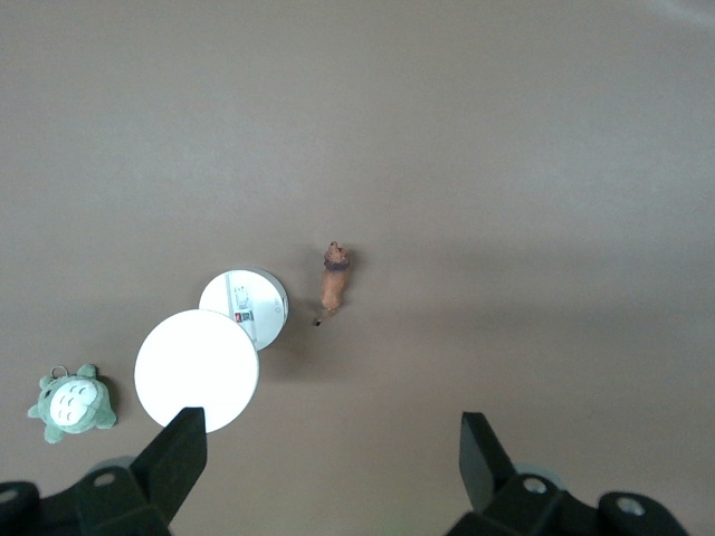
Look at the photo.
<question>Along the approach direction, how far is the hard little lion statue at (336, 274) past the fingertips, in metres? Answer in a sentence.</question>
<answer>Depth-wise, along the approach, the hard little lion statue at (336, 274) lies in front of the fingers by 0.397 m.</answer>
